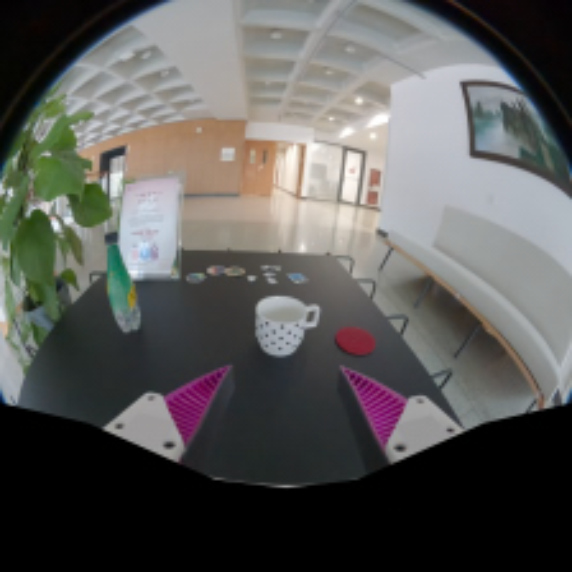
Point column 315, row 381 lies at roughly 0.35 meters from the camera.
From where the picture was taken, point column 149, row 363 is about 0.32 meters away.
Of point column 167, row 157 and point column 312, row 111, the lower depth value goes to point column 312, row 111.
The distance between the camera and point column 284, row 167 comes out to 7.12 meters.
From the viewpoint of this photo, point column 172, row 136 is 5.57 meters away.
Point column 141, row 394 sits 0.26 meters from the camera.
